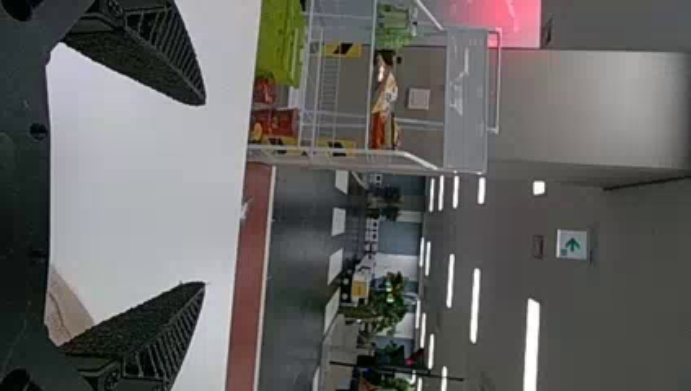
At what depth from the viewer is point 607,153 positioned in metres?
1.98

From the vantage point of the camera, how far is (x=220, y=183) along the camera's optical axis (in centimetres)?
46.1

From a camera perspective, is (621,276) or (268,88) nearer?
(268,88)

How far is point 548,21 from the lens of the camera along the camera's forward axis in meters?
4.03

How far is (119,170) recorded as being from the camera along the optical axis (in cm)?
28.5

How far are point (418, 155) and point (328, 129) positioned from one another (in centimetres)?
57.1

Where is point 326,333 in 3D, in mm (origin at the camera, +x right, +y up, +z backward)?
(-360, -2641, -6672)

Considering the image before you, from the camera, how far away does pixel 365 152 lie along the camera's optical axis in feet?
4.54

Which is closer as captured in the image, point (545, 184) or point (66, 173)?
point (66, 173)

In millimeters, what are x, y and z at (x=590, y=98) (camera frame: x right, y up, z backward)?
(1420, 554, -2025)

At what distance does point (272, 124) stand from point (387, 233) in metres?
9.12

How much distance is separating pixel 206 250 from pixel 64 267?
0.640ft

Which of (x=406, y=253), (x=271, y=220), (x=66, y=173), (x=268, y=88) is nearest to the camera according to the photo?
(x=66, y=173)

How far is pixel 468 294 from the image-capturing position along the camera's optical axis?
679.1cm

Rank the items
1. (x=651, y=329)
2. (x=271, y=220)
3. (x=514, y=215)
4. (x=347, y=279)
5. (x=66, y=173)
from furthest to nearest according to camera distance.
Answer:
(x=347, y=279), (x=514, y=215), (x=271, y=220), (x=651, y=329), (x=66, y=173)

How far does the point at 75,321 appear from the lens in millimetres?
252

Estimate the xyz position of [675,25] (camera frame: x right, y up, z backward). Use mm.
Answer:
(2056, 1054, -2189)

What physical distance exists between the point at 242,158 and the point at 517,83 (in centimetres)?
204.9

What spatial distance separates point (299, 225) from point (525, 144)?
2.77 meters

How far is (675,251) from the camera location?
2.05m

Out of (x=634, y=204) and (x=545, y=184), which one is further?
(x=545, y=184)

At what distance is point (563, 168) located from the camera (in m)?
2.17

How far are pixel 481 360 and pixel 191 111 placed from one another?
6.36m
